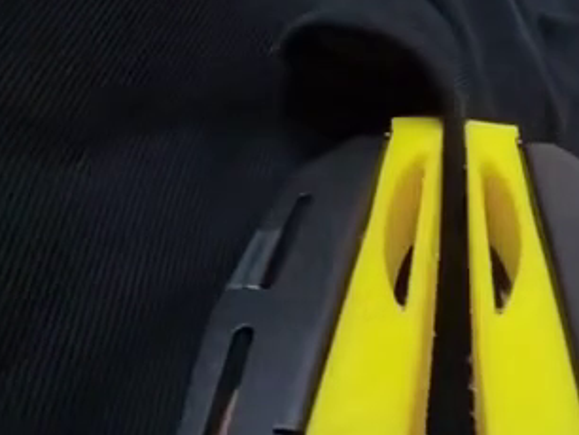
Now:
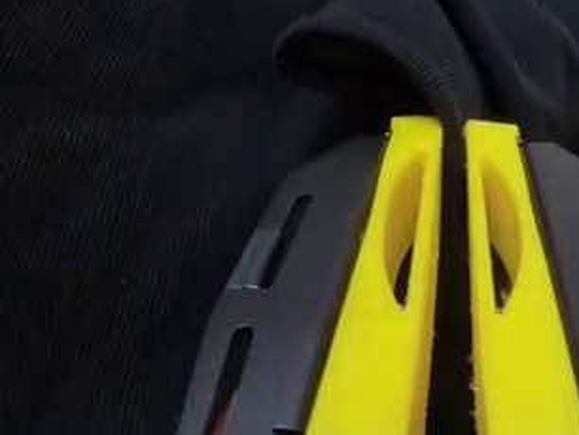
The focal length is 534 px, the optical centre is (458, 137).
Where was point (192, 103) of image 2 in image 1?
[102, 147]
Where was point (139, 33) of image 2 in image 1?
[48, 34]
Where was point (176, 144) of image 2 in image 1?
[70, 207]
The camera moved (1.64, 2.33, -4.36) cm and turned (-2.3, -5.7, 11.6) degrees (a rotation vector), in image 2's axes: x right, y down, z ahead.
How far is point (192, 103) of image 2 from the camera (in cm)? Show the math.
Match in image 1: (102, 147)
Lens distortion: too large to triangulate
Depth by eye ≈ 15.3 cm
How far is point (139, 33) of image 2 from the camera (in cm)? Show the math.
Match in image 1: (48, 34)
Lens distortion: too large to triangulate
Depth by eye ≈ 14.6 cm
